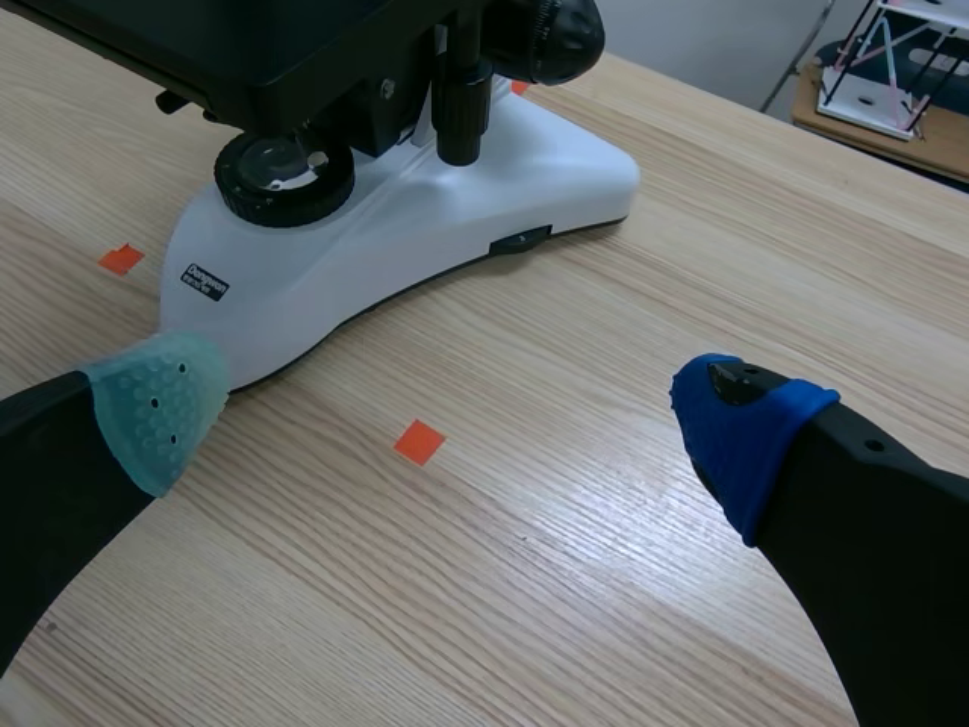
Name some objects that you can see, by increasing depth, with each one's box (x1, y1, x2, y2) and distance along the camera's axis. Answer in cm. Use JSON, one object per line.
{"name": "orange tape square", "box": [395, 420, 447, 466], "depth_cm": 30.1}
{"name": "orange tape square", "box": [98, 244, 144, 276], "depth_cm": 34.6}

